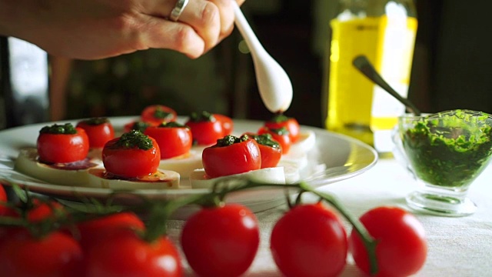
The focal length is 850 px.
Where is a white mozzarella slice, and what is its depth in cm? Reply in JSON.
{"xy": [251, 175], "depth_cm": 44.9}
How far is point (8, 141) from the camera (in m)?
0.571
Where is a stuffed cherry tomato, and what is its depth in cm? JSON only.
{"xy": [231, 156], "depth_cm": 45.0}
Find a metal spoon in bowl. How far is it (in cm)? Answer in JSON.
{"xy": [381, 82], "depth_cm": 56.8}
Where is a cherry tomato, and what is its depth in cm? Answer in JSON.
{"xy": [107, 227], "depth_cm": 34.2}
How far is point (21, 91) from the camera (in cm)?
70.8
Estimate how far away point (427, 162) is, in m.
0.490
